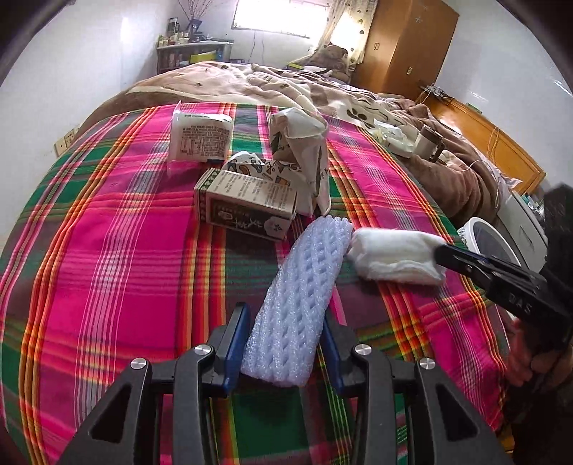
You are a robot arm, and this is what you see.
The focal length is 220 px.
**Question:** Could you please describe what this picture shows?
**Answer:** A black gripper holds a pale, speckled, elongated object above a colourful plaid cloth with several small packages on it, while a second gripper reaches in from the right in a bright room.

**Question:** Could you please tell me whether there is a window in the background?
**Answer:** Yes, there is a bright window at the back of the room.

**Question:** Is the plaid blanket near x=107, y=250 nearer to the point the photo was taken from than the brown rumpled blanket near x=287, y=86? Answer in JSON.
**Answer:** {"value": true}

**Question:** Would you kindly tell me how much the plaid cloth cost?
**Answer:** I'm sorry, but I can't tell its price from the photo.

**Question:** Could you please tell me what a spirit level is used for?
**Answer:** A spirit level is used to check whether a surface is perfectly horizontal or vertical.

**Question:** How much farther off is the surface at x=140, y=316 than the surface at x=372, y=377 in cm? A rough figure will do. Answer in JSON.
**Answer:** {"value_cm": 5}

**Question:** Out of the small printed carton near x=247, y=202 and the white plastic packet near x=201, y=136, which is closer in? Answer in JSON.
**Answer:** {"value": "small printed carton"}

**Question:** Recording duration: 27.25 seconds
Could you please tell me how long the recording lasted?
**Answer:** The recording lasted 27.25 seconds.

